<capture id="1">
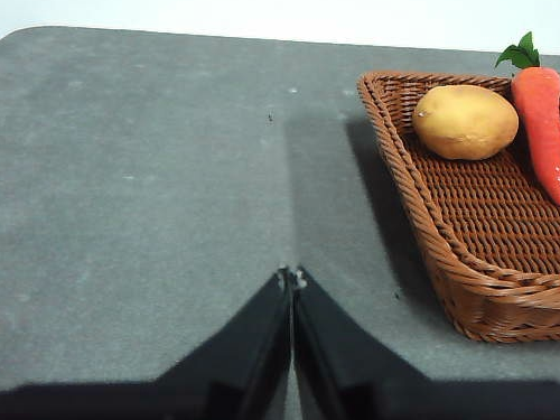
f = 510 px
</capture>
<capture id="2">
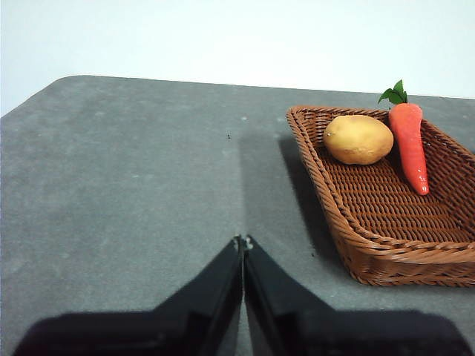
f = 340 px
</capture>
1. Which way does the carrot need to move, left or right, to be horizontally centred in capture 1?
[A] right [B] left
B
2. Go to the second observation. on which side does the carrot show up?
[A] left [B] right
B
